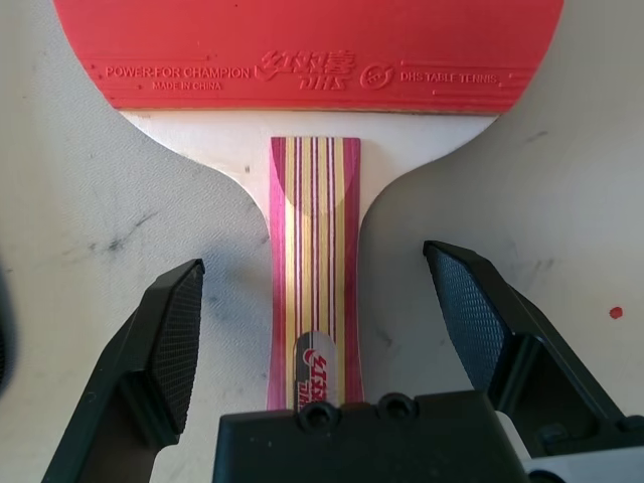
- What's the extra depth of the ping-pong paddle near (311,60) beyond pixel (294,420) in centimetres? Just the number.
= 4.0
- Quick sanity check: pixel (151,363) more than 13 centimetres out from the camera? Reply YES or NO.
= NO
- Estimate the camera's range to pixel (378,53). I need it in centimetres. Just the number.
= 10.4
- Give me the direct distance from pixel (378,53) to the ping-pong paddle near (311,60). I need it in centimetres. Just the number.
= 1.8
- Is pixel (322,315) less than 18 centimetres away from where the picture was taken? Reply YES or NO.
= YES
- Given pixel (555,78) and pixel (385,405), return the one farther from the camera.
= pixel (555,78)
- Camera distance of pixel (278,259) in centimetres? Just the number.
= 11.4
- How far do you reckon pixel (278,259) is from pixel (151,363) in centimetres? Just the number.
= 4.5
